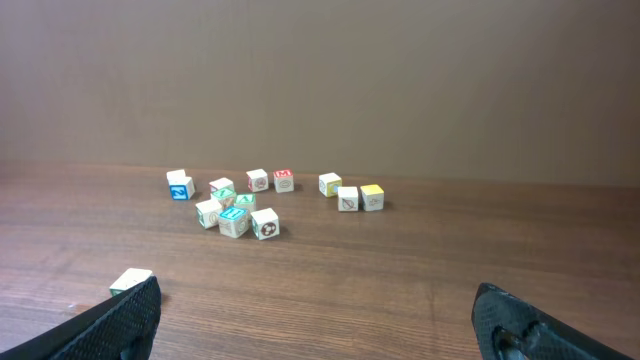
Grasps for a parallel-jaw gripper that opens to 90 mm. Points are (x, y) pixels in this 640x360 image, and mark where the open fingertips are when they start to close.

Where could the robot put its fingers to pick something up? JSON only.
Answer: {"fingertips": [[250, 235], [281, 225]]}

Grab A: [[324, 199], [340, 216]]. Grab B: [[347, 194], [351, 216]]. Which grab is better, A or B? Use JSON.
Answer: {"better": "B", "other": "slips"}

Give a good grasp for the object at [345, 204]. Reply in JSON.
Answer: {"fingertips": [[336, 196], [351, 214]]}

